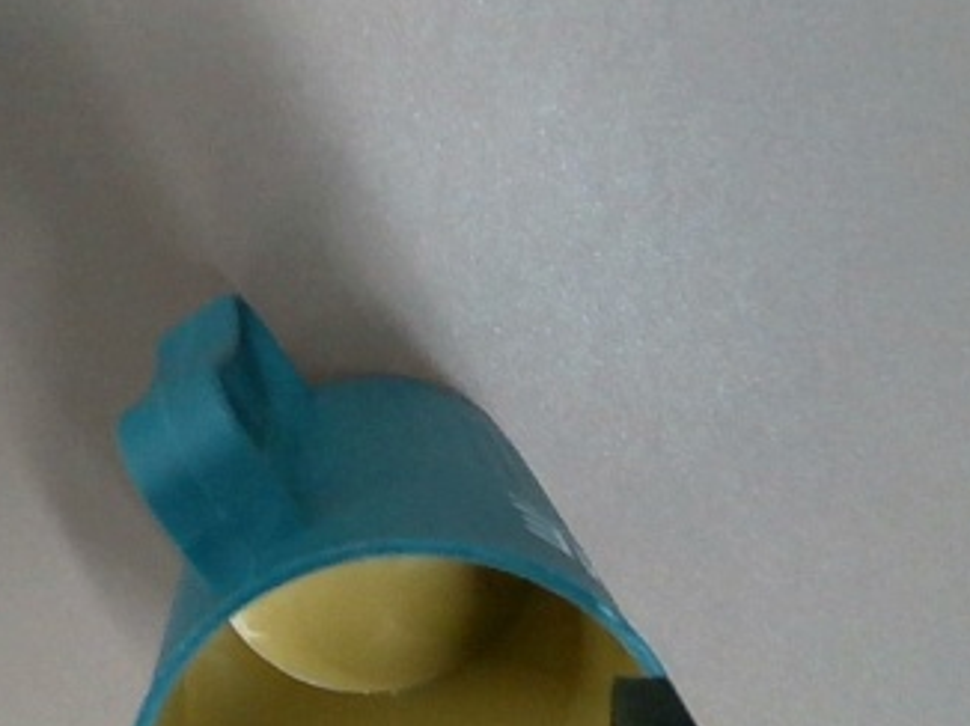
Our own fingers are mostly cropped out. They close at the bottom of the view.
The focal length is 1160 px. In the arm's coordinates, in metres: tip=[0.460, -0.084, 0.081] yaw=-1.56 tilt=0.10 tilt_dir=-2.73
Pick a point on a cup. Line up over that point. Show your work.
Cup: pixel (403, 492)
Where the gripper would land: (278, 477)
Gap right in the image ≈ 0.020 m
Gap up in the image ≈ 0.026 m
Image right, in the arm's axes = (cos(yaw), sin(yaw)) = (cos(-1.56), sin(-1.56)) = (0.011, -1.000)
Image up, in the arm's axes = (-sin(yaw), cos(yaw)) = (1.000, 0.011)
Move = gap right × image right + gap up × image up = 0.020 × (0.011, -1.000) + 0.026 × (1.000, 0.011) = (0.026, -0.020) m
Goal = tip + move = (0.460, -0.084) + (0.026, -0.020) = (0.486, -0.104) m
Length of the move = √(0.026² + (-0.020)²) = 0.033 m
Lined up before moving (within 0.02 m)? 0.033 ≥ 0.02, so no
